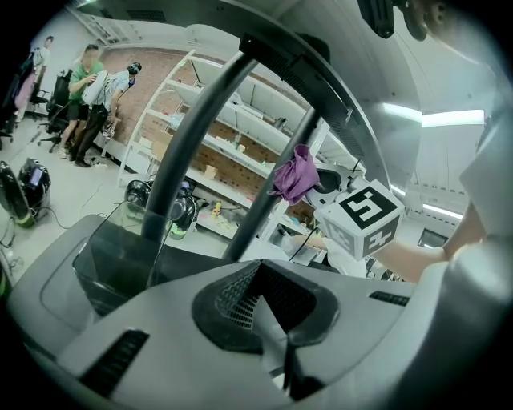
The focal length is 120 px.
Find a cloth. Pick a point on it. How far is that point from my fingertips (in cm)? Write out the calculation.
Where the fingertips would meet: pixel (267, 257), depth: about 11.0 cm
Cloth: pixel (296, 177), depth: about 19.9 cm
Forward = object depth - fingertip depth = 19.9 - 11.0 = 8.9 cm
Right of the fingertips: about 5.7 cm
Down from the fingertips: about -9.6 cm
Straight-line distance = sqrt(forward^2 + right^2 + down^2) = sqrt(8.9^2 + 5.7^2 + (-9.6)^2) = 14.3 cm
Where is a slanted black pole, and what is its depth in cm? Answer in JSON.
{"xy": [186, 141], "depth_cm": 17.3}
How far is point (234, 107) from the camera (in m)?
1.07
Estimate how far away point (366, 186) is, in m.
0.13
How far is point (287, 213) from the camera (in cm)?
215.0
